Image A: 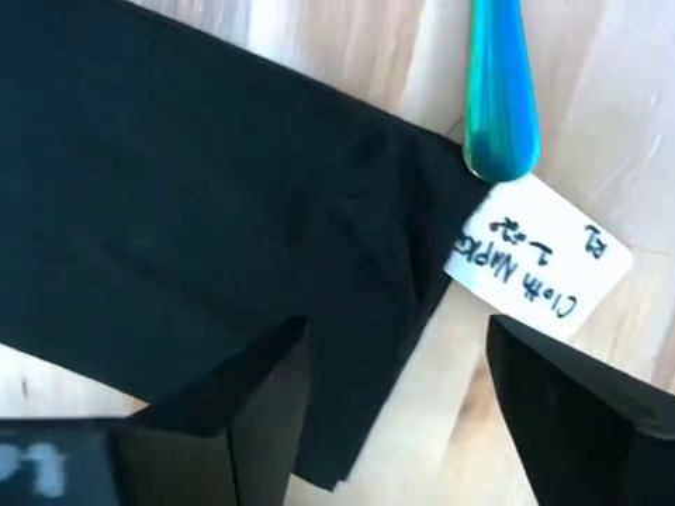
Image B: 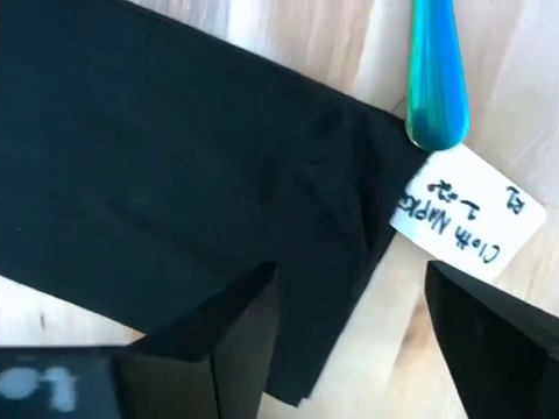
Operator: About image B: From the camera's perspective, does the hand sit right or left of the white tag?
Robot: left
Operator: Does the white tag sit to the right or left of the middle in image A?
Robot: right
